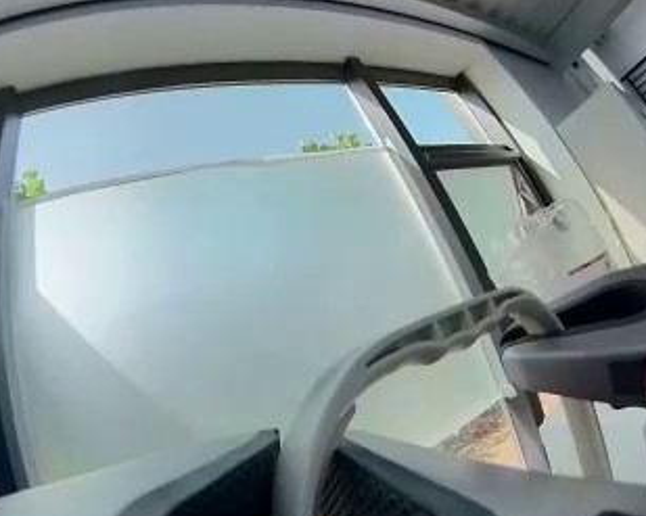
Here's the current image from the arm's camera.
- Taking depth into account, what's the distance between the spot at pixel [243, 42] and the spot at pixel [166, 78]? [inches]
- 15.2 in
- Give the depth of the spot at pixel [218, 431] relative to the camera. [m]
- 0.771 m
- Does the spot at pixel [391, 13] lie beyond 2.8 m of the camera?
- No
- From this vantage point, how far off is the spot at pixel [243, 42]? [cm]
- 126.6 cm
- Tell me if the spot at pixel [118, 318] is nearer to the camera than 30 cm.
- No
